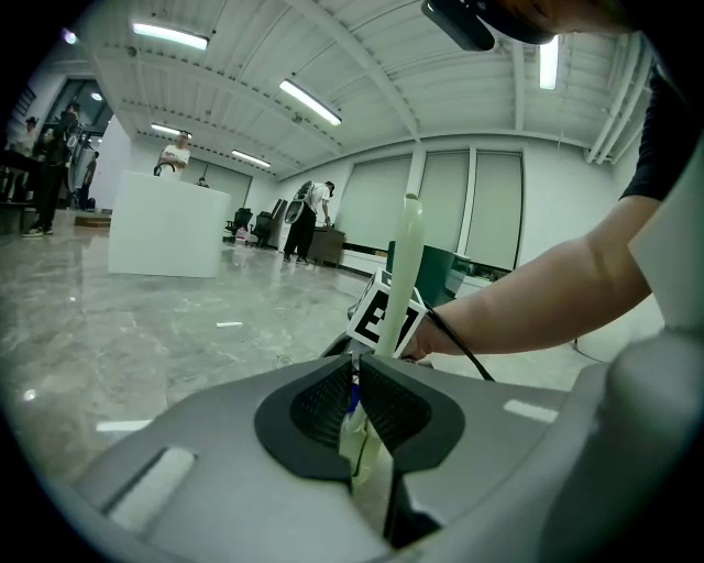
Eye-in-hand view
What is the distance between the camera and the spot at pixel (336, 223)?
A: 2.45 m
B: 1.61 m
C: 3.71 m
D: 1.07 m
C
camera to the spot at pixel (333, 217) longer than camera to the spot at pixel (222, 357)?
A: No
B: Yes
B
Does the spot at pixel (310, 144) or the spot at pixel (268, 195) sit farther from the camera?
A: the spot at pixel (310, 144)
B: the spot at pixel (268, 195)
B
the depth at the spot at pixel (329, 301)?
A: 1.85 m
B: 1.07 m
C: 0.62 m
B
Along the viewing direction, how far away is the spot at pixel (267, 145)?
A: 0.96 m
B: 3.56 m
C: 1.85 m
B
